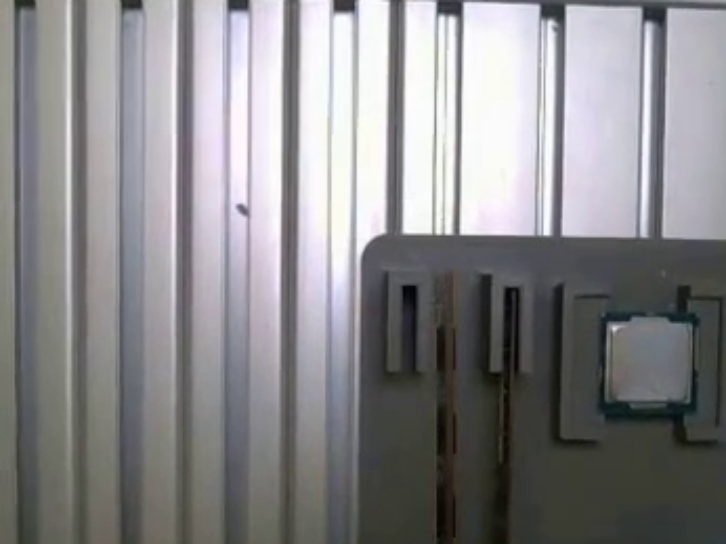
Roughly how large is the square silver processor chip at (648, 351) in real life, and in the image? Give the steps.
True span ≈ 3.5 cm
Opposite edges: (648, 316), (648, 410)
Span in pixels = 410 - 316 = 94 px
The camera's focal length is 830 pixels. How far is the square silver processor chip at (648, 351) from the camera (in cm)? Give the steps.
Distance = focal length × true span / span in pixels = 830 × 3.5 / 94 = 30.9 cm
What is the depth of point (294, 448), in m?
0.318
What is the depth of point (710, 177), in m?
0.318
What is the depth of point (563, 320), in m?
0.300
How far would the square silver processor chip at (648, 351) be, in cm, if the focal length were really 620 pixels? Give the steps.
Distance = focal length × true span / span in pixels = 620 × 3.5 / 94 = 23.1 cm
